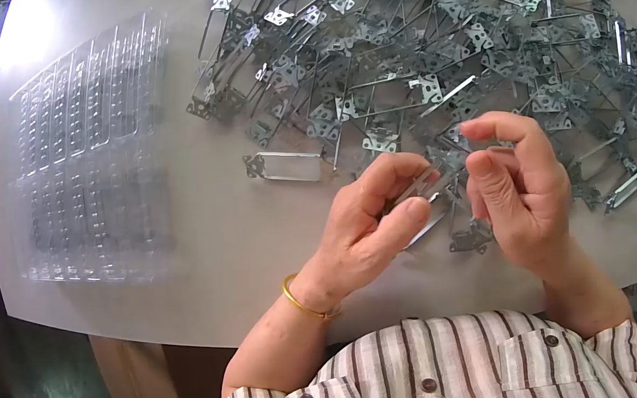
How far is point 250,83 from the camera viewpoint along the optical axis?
36.3 cm

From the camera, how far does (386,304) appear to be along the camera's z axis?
36.0 centimetres

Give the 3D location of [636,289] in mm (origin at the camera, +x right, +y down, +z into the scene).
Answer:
(719, 215, 471)

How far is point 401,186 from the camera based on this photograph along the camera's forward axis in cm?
27.0

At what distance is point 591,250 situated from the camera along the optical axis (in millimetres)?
314

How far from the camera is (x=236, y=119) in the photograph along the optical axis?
1.227 ft

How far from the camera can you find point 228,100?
0.36 meters

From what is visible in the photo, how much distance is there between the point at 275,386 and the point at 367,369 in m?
0.14

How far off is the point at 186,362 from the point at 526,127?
0.90m

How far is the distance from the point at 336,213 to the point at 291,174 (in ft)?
0.39

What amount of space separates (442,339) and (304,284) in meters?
0.14

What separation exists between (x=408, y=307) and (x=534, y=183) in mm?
224

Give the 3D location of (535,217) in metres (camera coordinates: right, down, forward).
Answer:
(0.148, 0.013, 0.191)

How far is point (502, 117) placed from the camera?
0.616 feet

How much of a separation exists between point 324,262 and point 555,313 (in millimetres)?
262

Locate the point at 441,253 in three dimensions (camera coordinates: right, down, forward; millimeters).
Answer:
(135, 61, 342)

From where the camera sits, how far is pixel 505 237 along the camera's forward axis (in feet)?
0.66

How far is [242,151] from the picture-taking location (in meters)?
0.38

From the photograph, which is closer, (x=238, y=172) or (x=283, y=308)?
(x=283, y=308)
